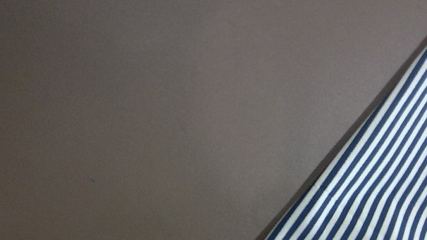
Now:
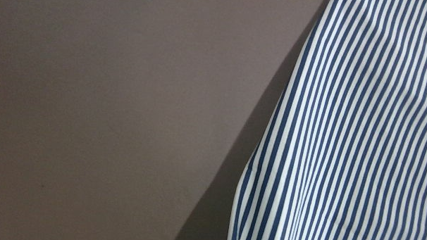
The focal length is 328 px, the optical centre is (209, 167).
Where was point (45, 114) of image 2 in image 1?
[109, 94]
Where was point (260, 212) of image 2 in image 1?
out of view
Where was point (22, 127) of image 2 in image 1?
[81, 104]
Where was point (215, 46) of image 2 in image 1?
[310, 48]
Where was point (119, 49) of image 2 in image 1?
[202, 34]
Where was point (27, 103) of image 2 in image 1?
[91, 78]
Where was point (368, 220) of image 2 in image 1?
out of view
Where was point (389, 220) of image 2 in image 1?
out of view
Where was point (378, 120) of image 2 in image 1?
out of view
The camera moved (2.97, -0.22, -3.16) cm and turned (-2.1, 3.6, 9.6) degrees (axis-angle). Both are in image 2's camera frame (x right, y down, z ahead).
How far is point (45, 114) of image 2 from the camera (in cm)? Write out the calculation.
In image 1: (109, 94)
Lens distortion: small
With the camera's turn undone = (109, 94) rotated by (2.1, -3.6, -9.6) degrees = (73, 100)
Parallax in x = 73 - 45 = 28 px
Pixels from centre = 73 - 209 = -136 px
Depth = (focal length · move right - pixels from centre · move ahead) / parallax = (328 · 2.97 - (-136) · (-3.16)) / 28 = (974.16 - 429.76) / 28 = 544.4 / 28 = 19.4 cm
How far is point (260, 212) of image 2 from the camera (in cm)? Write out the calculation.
In image 1: out of view, so can't triangulate
Depth ≈ 20.5 cm
